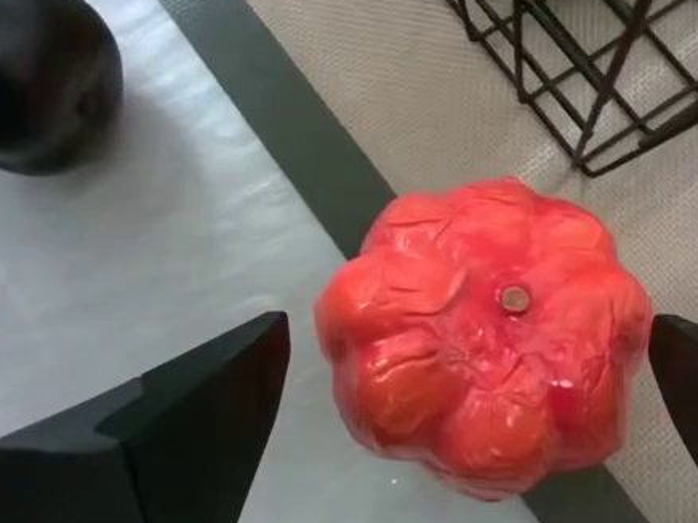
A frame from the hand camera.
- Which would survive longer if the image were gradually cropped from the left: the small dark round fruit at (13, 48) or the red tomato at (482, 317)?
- The red tomato.
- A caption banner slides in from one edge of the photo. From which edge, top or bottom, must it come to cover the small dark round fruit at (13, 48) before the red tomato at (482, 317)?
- Top.
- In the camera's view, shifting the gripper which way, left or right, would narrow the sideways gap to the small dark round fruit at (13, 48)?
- Left.
